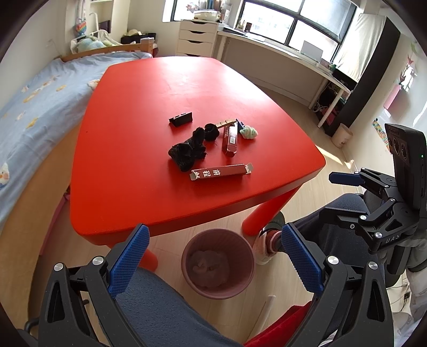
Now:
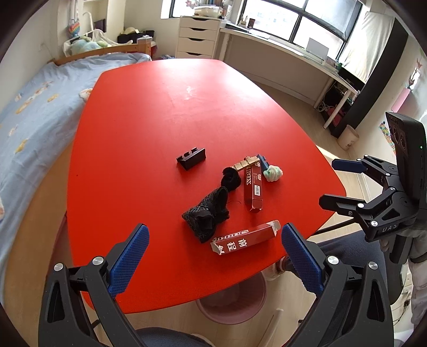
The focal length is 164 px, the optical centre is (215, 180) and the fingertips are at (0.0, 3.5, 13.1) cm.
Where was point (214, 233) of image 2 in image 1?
[193, 164]
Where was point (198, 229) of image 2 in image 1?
[179, 158]
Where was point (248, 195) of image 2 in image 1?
[225, 143]
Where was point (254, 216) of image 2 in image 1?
[230, 159]
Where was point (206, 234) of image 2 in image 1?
[186, 162]
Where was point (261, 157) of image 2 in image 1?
[239, 121]
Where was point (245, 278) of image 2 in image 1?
[221, 205]
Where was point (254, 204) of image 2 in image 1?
[229, 148]
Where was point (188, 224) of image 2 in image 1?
[172, 156]
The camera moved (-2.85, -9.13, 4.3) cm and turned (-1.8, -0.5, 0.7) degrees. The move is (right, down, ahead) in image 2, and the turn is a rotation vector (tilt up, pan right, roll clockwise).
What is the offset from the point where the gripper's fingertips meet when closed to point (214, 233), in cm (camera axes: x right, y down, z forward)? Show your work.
In image 1: (193, 164)
Lens distortion: small
With the camera's turn undone = (193, 164) rotated by (1.8, 0.5, -0.7) degrees = (194, 159)
Shift in y = 159 - 233 = -74 px
Pixels from centre = 159 - 180 = -21 px
Depth = (focal length · move down - pixels from centre · move ahead) / shift = (164 · (-9.13) - (-21) · 4.3) / (-74) = (-1497.32 - (-90.3)) / (-74) = -1407.02 / (-74) = 19.0 cm
Right of the camera = (x - centre x) · depth / focal length = (214 - 215) · 19.0 / 164 = -0.1 cm
Down from the camera = (y - centre y) · depth / focal length = (233 - 180) · 19.0 / 164 = 6.1 cm
From the fingertips = (right, down, depth) - fingertips = (-0.1, 6.1, 19.0) - (0.0, 3.5, 13.1) = (-0.1, 2.6, 5.9) cm
Is that point where the fingertips would close? no
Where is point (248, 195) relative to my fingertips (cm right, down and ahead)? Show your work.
In image 1: (225, 143)
Lens distortion: small
With the camera's turn undone = (225, 143) rotated by (1.8, 0.5, -0.7) degrees = (226, 137)
Shift in y = 137 - 195 = -58 px
Pixels from centre = 137 - 180 = -43 px
Depth = (focal length · move down - pixels from centre · move ahead) / shift = (164 · (-9.13) - (-43) · 4.3) / (-58) = (-1497.32 - (-184.9)) / (-58) = -1312.42 / (-58) = 22.6 cm
Right of the camera = (x - centre x) · depth / focal length = (248 - 215) · 22.6 / 164 = 4.5 cm
Down from the camera = (y - centre y) · depth / focal length = (195 - 180) · 22.6 / 164 = 2.1 cm
From the fingertips = (right, down, depth) - fingertips = (4.5, 2.1, 22.6) - (0.0, 3.5, 13.1) = (4.5, -1.4, 9.5) cm
Is that point where the fingertips would close? no
